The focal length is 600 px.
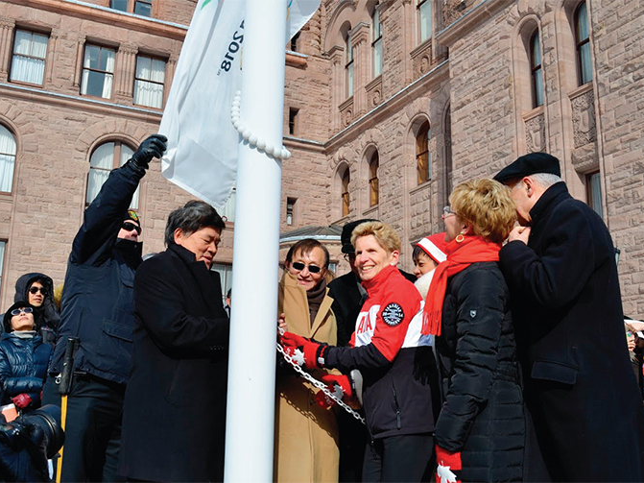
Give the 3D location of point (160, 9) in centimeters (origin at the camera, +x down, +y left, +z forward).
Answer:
(-813, 565, 2107)

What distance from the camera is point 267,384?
6.70 ft

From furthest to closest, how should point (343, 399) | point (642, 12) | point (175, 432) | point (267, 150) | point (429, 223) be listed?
point (429, 223), point (642, 12), point (343, 399), point (175, 432), point (267, 150)

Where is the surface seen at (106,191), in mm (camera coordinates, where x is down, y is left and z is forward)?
(-283, 1226, 3411)

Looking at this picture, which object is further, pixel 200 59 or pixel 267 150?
pixel 200 59

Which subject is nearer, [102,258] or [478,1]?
[102,258]

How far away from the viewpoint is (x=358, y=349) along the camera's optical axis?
299 cm

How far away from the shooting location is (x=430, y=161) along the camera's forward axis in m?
16.8

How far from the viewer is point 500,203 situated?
271 cm

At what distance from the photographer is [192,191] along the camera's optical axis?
2.89 metres

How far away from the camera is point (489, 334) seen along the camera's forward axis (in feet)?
8.04

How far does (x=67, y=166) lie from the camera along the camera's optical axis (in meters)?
18.8

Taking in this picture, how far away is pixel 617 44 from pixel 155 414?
35.9 feet

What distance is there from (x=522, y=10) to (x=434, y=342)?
11950 millimetres

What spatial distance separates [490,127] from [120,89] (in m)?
12.5

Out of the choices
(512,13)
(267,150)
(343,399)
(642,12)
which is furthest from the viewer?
(512,13)

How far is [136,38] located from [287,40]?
19.9 meters

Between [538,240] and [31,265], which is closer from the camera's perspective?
[538,240]

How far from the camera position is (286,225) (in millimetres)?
22123

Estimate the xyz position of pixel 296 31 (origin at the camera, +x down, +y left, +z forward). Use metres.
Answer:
(-0.92, 0.11, 2.64)

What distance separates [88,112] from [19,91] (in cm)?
206

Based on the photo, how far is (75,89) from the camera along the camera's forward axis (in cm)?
1933

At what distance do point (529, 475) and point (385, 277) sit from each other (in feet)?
3.99
